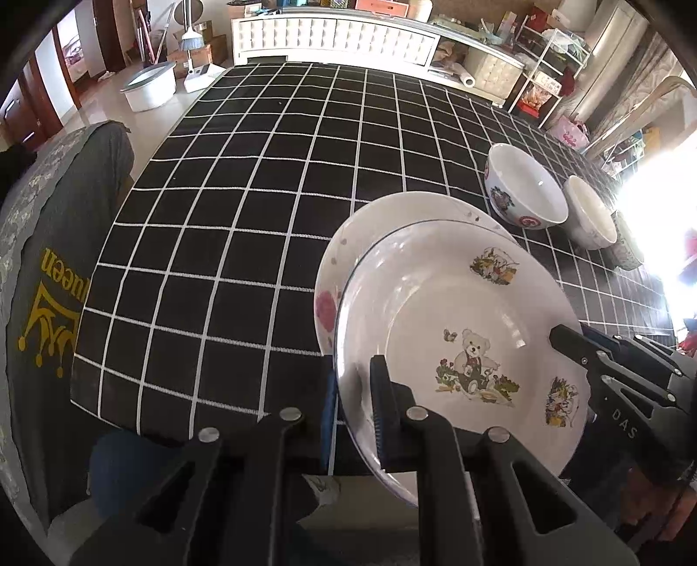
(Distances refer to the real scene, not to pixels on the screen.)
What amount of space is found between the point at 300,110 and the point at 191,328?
0.292 meters

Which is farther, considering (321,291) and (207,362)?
(207,362)

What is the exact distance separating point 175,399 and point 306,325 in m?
0.117

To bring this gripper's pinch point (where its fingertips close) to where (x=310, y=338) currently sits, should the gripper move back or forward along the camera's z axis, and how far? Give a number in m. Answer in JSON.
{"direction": "forward", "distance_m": 0.057}

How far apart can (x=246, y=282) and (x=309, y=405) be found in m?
0.139

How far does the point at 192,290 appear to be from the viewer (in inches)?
7.30

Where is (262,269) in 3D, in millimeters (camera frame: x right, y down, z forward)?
(-70, -18, 201)

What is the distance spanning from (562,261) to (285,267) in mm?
327

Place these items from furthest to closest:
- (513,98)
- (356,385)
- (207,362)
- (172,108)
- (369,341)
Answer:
(513,98) → (172,108) → (207,362) → (369,341) → (356,385)

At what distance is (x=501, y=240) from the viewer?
16.6 centimetres

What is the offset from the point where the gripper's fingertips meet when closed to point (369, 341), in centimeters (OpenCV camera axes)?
(0.9, -0.8, 1.0)

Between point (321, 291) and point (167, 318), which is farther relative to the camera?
point (167, 318)

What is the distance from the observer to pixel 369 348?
139 mm

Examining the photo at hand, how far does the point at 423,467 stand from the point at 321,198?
226mm

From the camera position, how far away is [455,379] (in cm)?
15.1

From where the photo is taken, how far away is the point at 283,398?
0.168 meters

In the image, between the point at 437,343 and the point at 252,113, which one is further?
the point at 252,113

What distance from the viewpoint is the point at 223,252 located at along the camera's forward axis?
0.201 meters

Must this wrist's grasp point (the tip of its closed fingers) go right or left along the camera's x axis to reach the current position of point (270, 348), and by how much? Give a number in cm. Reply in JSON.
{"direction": "left", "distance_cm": 5.8}

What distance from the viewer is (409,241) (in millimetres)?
154

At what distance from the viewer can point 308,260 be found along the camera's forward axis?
0.210 m

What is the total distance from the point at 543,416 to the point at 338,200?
247mm

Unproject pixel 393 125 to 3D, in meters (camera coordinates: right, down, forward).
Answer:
(0.054, -0.218, 0.299)

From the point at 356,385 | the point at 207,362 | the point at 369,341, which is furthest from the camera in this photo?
the point at 207,362

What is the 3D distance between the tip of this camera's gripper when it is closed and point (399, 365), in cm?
3.3

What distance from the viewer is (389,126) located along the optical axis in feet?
0.973

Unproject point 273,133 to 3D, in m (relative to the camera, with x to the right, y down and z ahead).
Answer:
(-0.092, -0.186, 0.263)
